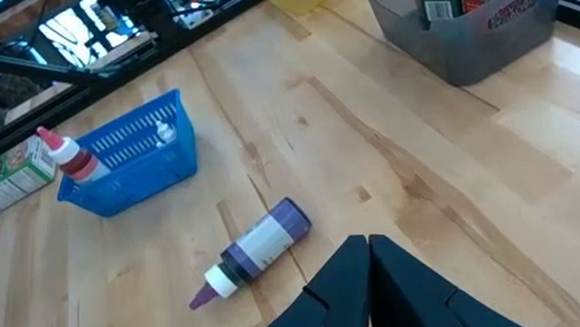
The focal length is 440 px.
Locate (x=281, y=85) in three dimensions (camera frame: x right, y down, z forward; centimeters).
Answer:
(-0.9, -10.1, 56.9)

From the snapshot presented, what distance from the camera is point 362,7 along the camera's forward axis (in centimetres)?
62.4

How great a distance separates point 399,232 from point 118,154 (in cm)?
38.5

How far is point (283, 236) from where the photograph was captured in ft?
1.18

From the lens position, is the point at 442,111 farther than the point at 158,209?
No

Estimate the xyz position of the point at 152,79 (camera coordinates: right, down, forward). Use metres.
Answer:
(-0.226, -0.138, 0.753)

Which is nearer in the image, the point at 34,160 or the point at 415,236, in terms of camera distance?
the point at 415,236

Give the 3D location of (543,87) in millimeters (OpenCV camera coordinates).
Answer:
(234, -71, 380)

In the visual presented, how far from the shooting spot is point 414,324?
0.208 ft

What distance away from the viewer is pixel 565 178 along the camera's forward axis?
0.31m

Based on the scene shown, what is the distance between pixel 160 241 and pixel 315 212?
0.17 meters

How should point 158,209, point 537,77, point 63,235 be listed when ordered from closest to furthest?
1. point 537,77
2. point 158,209
3. point 63,235

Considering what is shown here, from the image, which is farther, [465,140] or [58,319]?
[58,319]

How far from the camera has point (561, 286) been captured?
26.1 cm

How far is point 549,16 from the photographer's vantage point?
0.40 meters

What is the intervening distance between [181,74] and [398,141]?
0.43 meters

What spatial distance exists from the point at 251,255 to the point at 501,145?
0.760 feet

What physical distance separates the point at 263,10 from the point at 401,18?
36.6cm

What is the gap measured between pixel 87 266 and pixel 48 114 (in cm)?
41.3

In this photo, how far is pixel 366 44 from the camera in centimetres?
55.3

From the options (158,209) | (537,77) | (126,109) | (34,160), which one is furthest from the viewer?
(126,109)

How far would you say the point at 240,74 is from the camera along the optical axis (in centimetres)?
63.6

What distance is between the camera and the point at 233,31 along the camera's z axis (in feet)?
2.46
